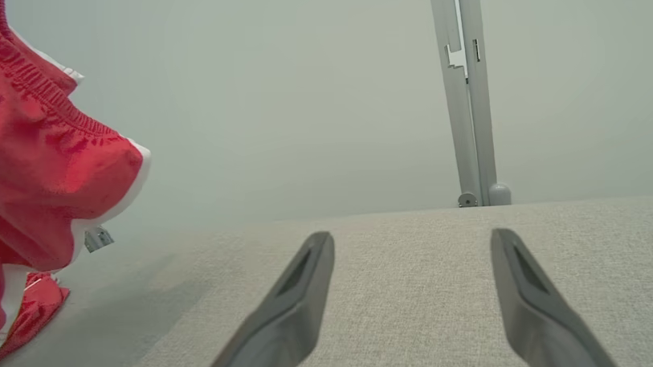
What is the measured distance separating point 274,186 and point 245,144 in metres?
0.106

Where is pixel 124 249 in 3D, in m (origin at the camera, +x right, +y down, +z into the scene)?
(-0.277, 0.093, 0.598)

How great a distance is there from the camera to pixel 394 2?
0.643 meters

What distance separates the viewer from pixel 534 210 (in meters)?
0.373

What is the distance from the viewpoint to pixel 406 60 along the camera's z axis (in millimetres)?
672

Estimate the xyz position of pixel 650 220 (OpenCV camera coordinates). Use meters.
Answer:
(0.279, 0.031, 0.297)

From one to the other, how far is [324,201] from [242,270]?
45.3cm

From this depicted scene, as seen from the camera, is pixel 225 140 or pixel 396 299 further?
pixel 225 140

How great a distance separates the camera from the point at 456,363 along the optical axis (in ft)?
0.739

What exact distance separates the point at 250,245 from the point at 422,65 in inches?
16.24

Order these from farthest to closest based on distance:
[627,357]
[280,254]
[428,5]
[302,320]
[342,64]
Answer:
[342,64] > [428,5] > [280,254] > [627,357] > [302,320]

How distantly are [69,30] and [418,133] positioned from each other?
751 millimetres

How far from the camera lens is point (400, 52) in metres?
0.670

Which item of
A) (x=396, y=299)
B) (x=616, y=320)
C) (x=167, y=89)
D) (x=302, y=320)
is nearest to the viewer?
(x=302, y=320)

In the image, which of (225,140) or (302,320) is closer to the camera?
(302,320)

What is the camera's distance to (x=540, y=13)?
56.8 cm

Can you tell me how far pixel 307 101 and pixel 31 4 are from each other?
0.625 m

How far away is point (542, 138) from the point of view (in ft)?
2.094

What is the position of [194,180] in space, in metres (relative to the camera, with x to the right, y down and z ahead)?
(-0.295, -0.005, 0.975)

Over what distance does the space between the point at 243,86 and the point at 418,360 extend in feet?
2.247

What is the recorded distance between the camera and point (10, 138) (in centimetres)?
29.3

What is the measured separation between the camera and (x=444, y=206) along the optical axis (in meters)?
0.752
